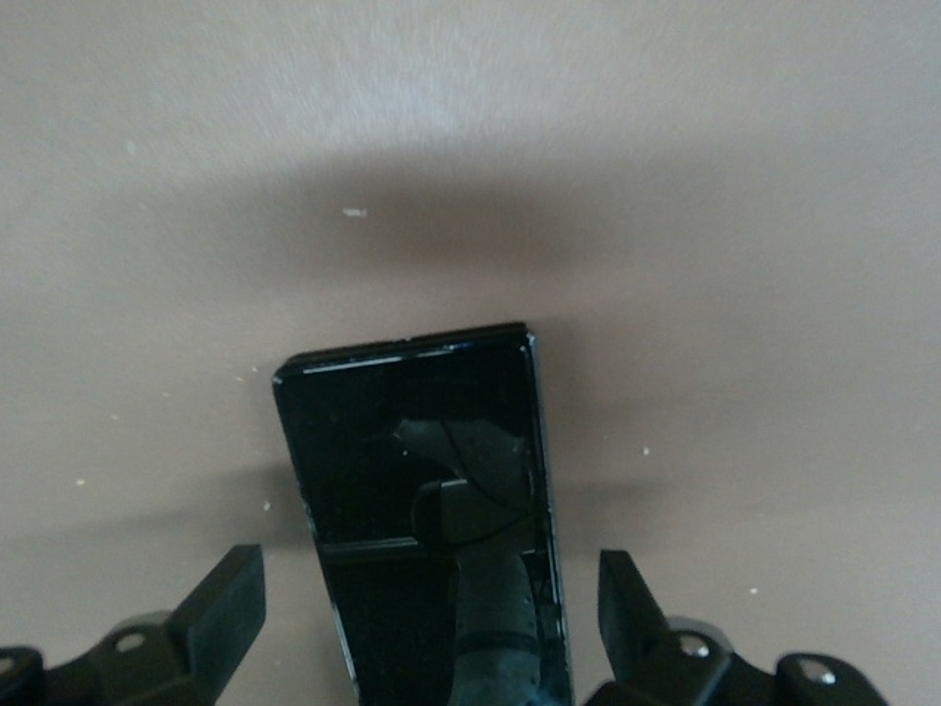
Input: sideways and vertical correction to aim the gripper at the black phone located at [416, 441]?
A) left by 0.5 centimeters, then down by 3.6 centimeters B) left by 0.5 centimeters, then up by 3.6 centimeters
Output: B) left by 0.5 centimeters, then up by 3.6 centimeters
Input: What's the distance from my viewpoint to the black phone?
A) 63.5 centimeters B) 39.9 centimeters C) 25.0 centimeters D) 15.7 centimeters
Output: D) 15.7 centimeters
